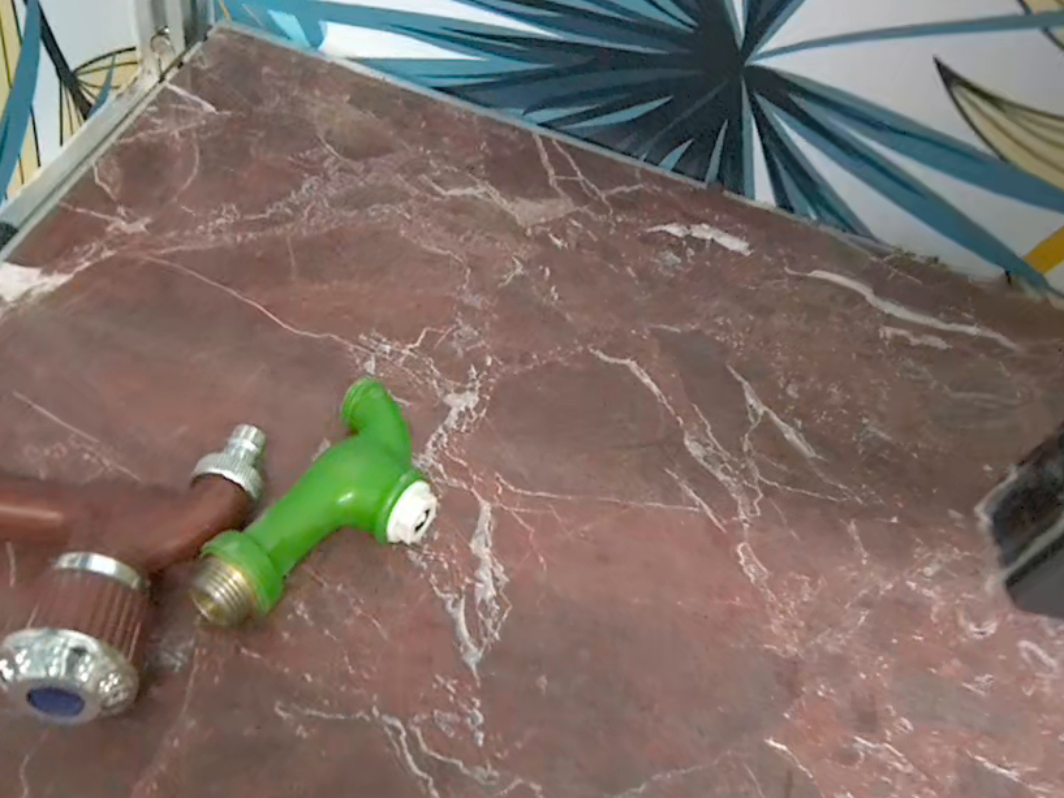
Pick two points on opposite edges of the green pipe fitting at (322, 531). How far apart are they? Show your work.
Physical span ≈ 8.7 cm
Edge pixels: (236, 625), (410, 437)
Span in pixels = √((410 - 236)² + (625 - 437)²) = 256 px
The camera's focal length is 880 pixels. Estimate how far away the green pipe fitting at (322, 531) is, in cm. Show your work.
Depth = focal length · physical span / span in pixels = 880 · 8.7 / 256 = 29.9 cm
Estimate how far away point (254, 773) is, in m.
0.262
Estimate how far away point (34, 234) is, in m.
0.366
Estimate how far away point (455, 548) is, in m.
0.320
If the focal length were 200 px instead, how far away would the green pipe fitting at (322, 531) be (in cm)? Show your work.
Depth = focal length · physical span / span in pixels = 200 · 8.7 / 256 = 6.8 cm
